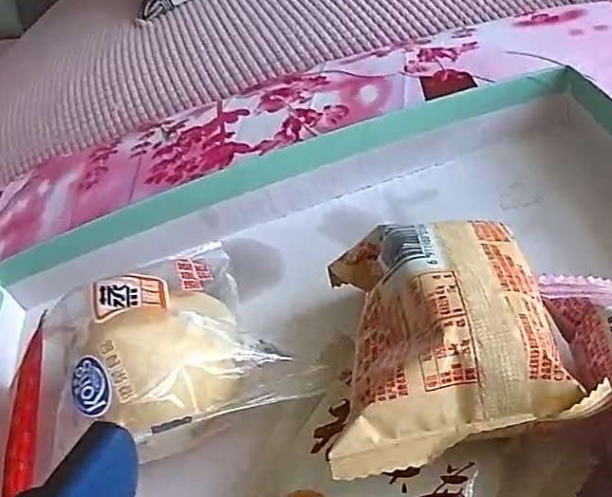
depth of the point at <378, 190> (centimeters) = 25.1
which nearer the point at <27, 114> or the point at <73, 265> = point at <73, 265>
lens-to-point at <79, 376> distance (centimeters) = 15.8
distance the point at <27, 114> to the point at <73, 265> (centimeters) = 26.5
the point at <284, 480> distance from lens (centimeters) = 15.2
